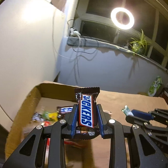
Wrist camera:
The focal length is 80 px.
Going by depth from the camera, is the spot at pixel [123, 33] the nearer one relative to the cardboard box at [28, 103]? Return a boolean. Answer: False
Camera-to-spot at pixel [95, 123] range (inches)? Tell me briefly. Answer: Maybe 3.7 inches.
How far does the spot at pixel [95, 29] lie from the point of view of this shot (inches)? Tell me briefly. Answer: 44.9 inches.
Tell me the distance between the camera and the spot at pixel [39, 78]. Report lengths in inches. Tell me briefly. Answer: Depth: 14.0 inches.
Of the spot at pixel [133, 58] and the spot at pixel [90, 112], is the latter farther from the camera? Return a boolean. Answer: False
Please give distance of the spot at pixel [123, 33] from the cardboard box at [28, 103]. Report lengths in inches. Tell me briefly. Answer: Approximately 63.0 inches.
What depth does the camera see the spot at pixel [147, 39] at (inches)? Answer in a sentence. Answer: The depth is 42.6 inches.
